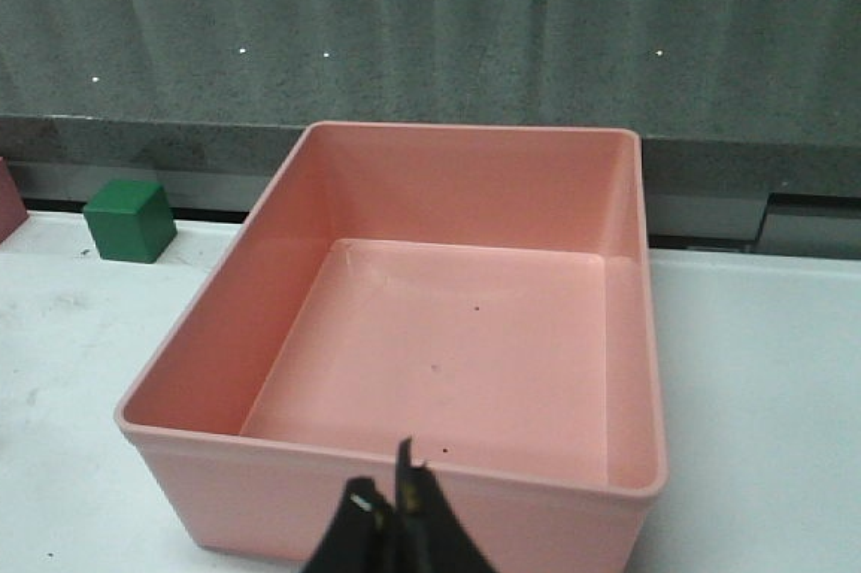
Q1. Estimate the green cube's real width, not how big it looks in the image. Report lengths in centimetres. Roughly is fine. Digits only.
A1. 7

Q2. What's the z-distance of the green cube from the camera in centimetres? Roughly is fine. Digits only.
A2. 59

